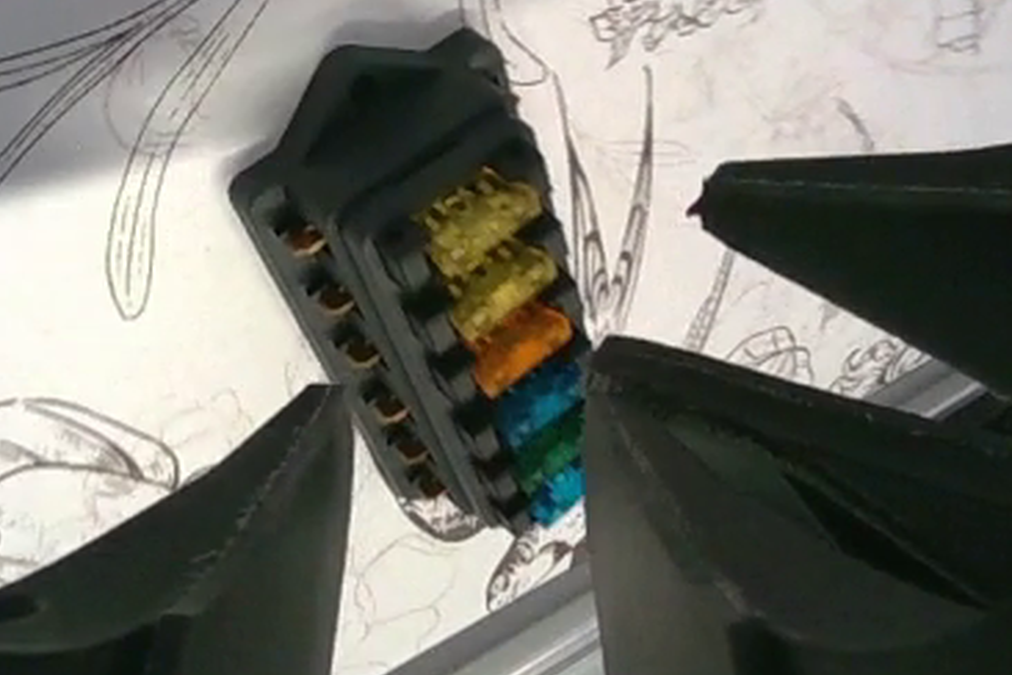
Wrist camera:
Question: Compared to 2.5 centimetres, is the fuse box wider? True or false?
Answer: True.

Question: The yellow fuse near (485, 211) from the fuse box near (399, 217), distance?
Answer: Approximately 1.4 centimetres.

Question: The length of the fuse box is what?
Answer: Approximately 9.5 centimetres.

